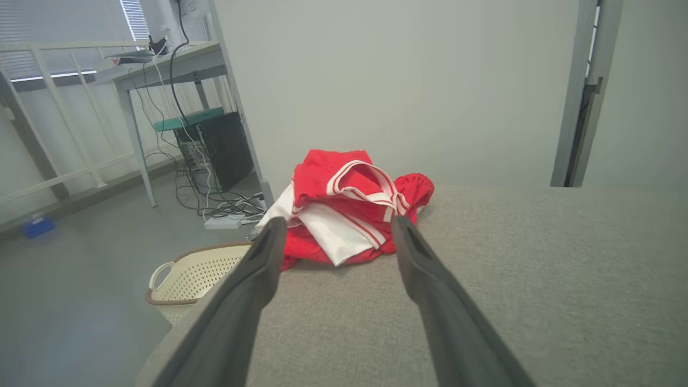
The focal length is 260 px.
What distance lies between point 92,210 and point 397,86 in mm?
2156

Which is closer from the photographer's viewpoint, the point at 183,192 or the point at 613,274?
the point at 613,274

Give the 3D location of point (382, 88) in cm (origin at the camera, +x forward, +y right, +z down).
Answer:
(71.9, 10.3, -31.4)

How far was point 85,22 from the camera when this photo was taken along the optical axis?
1.690 meters

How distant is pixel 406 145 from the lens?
76.3cm

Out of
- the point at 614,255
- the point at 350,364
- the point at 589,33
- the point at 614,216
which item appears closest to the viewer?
the point at 350,364

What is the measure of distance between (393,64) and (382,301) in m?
0.630

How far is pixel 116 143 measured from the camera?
6.170 ft

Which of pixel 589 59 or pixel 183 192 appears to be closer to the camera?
pixel 589 59

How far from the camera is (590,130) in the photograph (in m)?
0.586

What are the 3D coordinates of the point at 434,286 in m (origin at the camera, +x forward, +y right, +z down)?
(0.073, 0.025, 0.023)

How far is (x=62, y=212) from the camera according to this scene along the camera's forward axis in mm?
1587

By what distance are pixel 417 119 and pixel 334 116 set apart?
0.251m

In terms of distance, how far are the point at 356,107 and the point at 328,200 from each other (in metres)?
0.550

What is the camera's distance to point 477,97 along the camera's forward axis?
0.641 meters

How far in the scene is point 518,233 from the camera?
30.4 cm

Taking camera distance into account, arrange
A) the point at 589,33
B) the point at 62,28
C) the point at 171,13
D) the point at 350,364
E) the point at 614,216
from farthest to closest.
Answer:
1. the point at 62,28
2. the point at 171,13
3. the point at 589,33
4. the point at 614,216
5. the point at 350,364

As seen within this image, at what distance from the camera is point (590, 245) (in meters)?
0.265

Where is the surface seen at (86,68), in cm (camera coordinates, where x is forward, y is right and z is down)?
(169.8, -176.7, -92.4)

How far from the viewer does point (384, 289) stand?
0.266 metres

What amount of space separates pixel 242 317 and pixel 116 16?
2.856 metres

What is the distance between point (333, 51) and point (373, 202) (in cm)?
61.4
